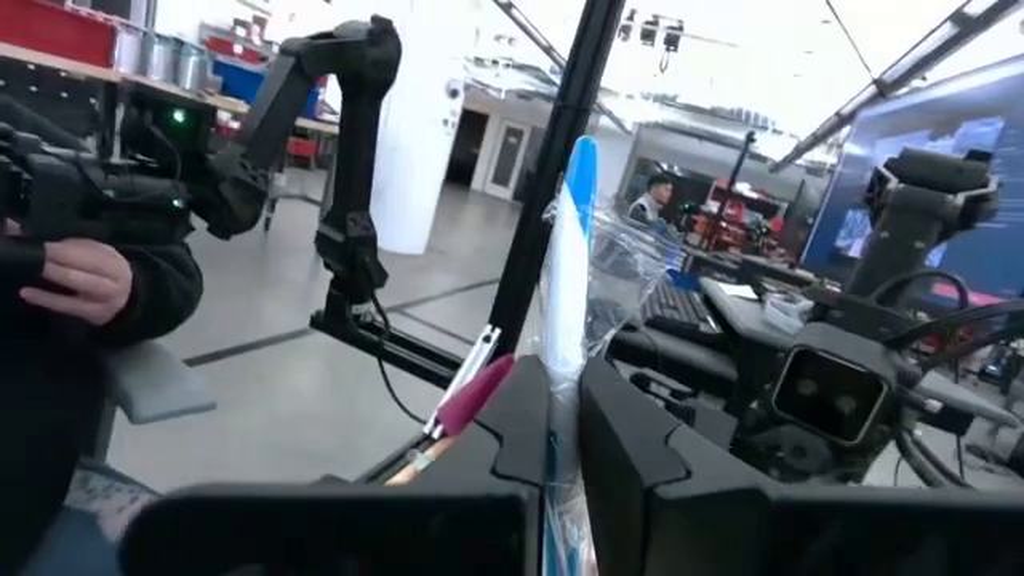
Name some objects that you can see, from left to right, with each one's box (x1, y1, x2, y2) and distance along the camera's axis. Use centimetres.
- blue bin: [213, 59, 320, 118]; 271.9 cm
- black keyboard: [642, 282, 723, 347]; 108.8 cm

